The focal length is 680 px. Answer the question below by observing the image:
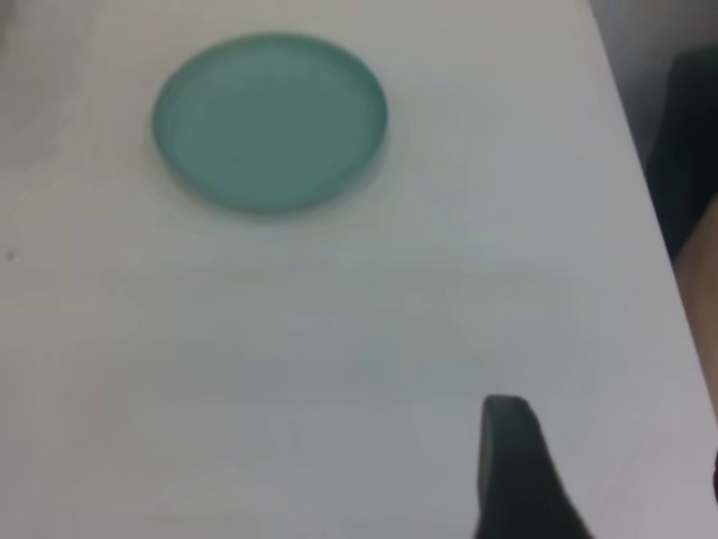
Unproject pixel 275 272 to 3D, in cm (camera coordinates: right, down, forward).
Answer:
(-6.0, -0.2, 52.8)

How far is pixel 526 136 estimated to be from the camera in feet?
1.989

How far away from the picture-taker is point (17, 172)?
57.5 cm

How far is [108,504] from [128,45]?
0.433 m

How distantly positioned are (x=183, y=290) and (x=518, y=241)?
0.869 ft

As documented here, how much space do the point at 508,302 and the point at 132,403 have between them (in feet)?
0.920

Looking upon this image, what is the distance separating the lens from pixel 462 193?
0.571 m

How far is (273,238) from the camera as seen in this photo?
1.787 feet

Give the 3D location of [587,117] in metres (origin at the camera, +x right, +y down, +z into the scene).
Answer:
(0.211, -0.142, 0.619)

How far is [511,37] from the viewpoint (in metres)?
0.676

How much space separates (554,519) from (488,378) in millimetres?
405

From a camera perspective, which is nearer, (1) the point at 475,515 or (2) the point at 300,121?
(1) the point at 475,515

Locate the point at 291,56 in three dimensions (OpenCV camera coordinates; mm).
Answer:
(-58, -207, 649)

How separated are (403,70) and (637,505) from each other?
1.386 ft

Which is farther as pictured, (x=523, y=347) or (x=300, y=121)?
(x=300, y=121)

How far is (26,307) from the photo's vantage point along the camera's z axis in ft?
1.668

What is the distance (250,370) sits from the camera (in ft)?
1.591

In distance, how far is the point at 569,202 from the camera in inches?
22.34

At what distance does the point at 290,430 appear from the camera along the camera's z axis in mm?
462

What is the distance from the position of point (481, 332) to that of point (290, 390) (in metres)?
0.146
